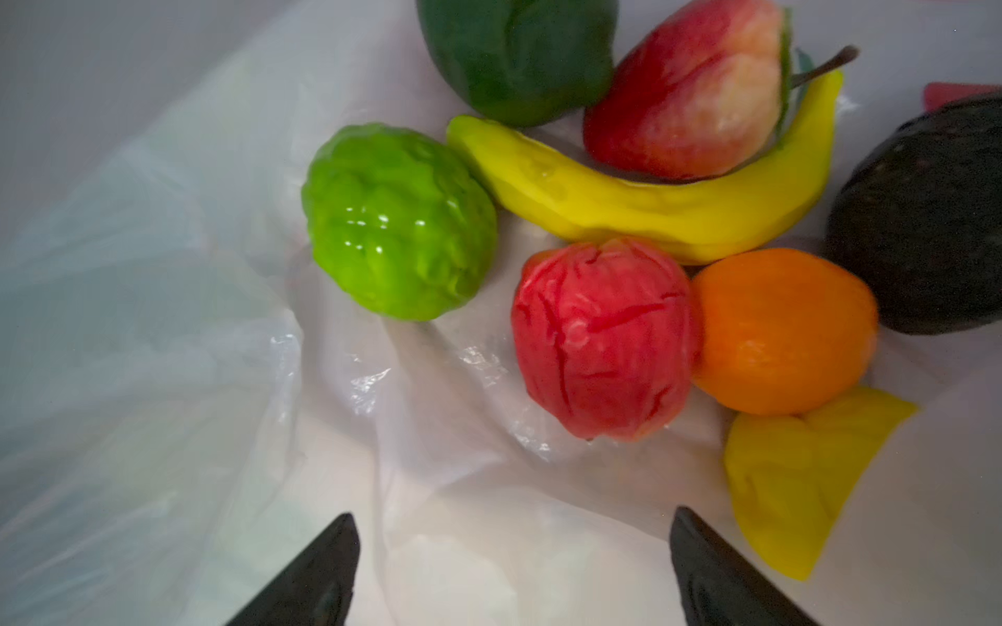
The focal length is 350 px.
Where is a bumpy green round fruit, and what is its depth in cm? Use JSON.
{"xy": [402, 220], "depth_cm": 11.8}
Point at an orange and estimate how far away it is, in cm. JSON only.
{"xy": [788, 309], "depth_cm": 11.8}
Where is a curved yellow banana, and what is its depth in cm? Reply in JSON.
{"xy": [707, 220], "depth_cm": 13.9}
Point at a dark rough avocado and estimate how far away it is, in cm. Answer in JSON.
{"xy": [913, 233], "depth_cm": 11.5}
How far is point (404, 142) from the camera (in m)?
0.12
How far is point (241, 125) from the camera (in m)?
0.20
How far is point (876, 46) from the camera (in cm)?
15.9
